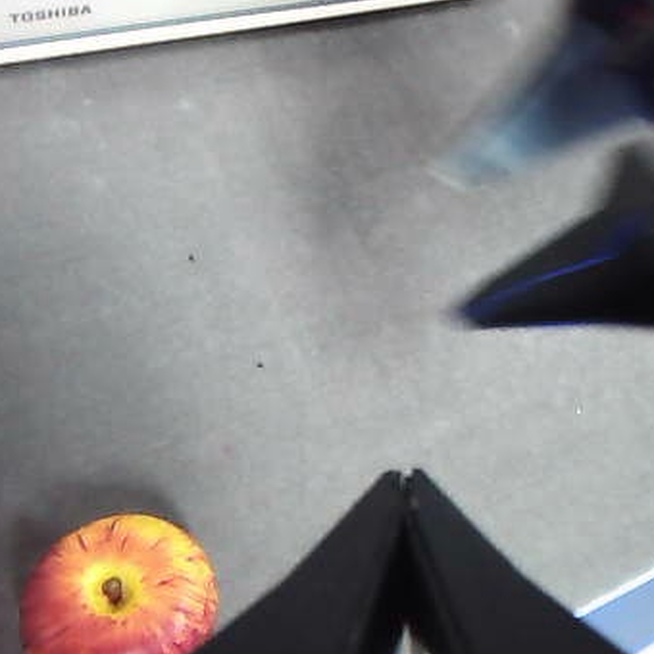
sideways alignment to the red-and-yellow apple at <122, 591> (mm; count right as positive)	-109
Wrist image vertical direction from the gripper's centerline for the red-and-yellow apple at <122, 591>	down
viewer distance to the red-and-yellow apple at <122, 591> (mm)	339
